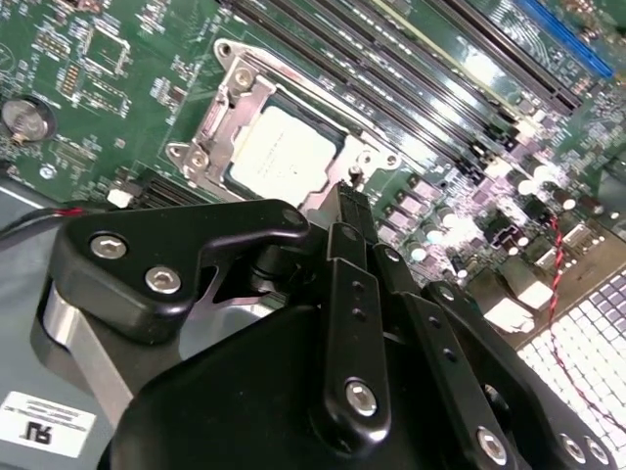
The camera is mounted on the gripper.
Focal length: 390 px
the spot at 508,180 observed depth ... 20 cm
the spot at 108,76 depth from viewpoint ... 18 cm
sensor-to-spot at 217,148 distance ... 19 cm
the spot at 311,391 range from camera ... 7 cm
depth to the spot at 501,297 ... 21 cm
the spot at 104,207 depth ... 19 cm
